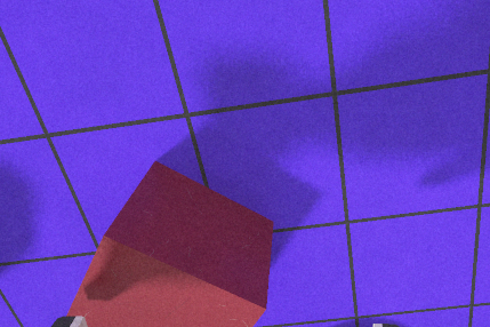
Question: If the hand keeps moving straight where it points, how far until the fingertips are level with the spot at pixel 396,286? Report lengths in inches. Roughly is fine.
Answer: 2 in

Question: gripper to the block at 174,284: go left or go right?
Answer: Left

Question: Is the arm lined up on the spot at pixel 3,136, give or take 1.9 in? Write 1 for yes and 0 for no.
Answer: 0

